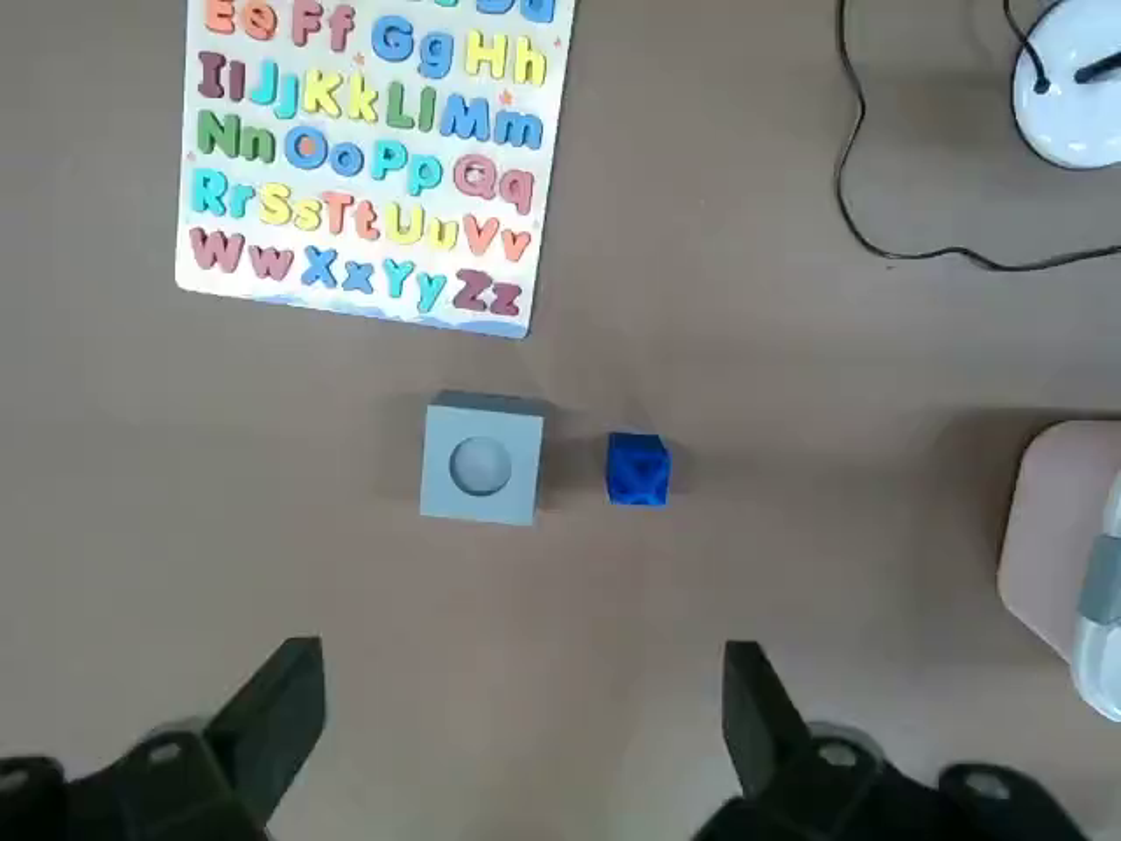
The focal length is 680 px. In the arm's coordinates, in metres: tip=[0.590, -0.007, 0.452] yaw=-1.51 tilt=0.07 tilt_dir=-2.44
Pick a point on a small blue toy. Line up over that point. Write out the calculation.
Small blue toy: pixel (640, 463)
Spot straight below the gripper: (540, 393)
Offset right in the image ≈ 0.079 m
Offset up in the image ≈ -0.048 m
Image right, in the arm's axes = (cos(yaw), sin(yaw)) = (cos(-1.51), sin(-1.51)) = (0.061, -0.998)
Image up, in the arm's axes = (-sin(yaw), cos(yaw)) = (0.998, 0.061)
Move = offset right × image right + offset up × image up = 0.079 × (0.061, -0.998) + (-0.048) × (0.998, 0.061) = (-0.043, -0.082) m
New position = tip + move = (0.590, -0.007) + (-0.043, -0.082) = (0.547, -0.089) m
Length of the move = √((-0.043)² + (-0.082)²) = 0.093 m
Lined up before the move (within 0.02 m)? 0.093 ≥ 0.02, so no
